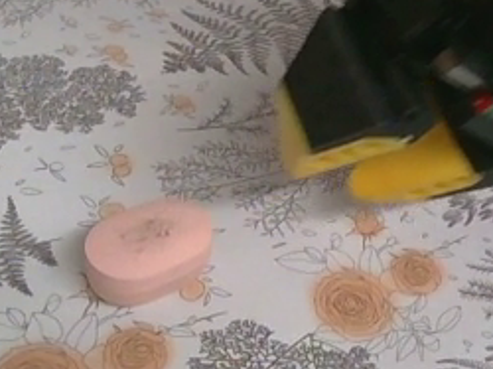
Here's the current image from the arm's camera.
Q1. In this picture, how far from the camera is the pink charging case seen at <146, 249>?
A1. Estimated at 0.34 metres.

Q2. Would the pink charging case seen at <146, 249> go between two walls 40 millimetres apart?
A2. No.

